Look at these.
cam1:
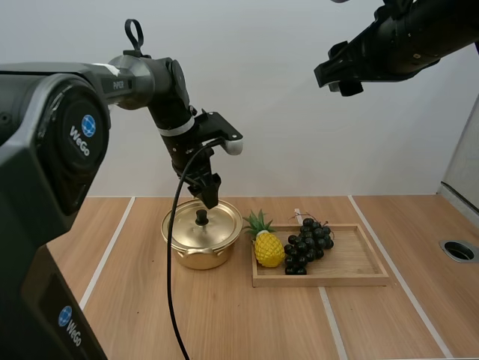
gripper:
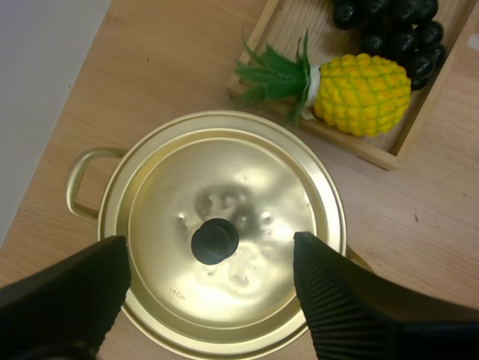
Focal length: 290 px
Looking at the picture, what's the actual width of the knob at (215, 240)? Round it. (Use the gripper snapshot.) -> My estimate is 3 cm.
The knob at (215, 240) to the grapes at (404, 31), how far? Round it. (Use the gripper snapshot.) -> 20 cm or so.
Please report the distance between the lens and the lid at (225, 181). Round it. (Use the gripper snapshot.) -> 20 cm.
